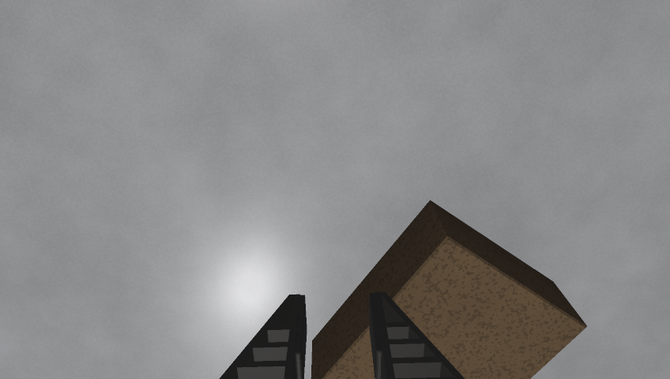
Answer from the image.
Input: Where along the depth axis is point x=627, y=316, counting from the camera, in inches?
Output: 9.0
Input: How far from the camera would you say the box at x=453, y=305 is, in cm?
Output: 18.5
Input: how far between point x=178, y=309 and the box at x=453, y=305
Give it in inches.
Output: 4.8
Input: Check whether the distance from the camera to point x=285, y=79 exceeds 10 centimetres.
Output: yes
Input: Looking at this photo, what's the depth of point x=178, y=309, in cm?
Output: 22.2
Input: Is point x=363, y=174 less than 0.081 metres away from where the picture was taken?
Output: no
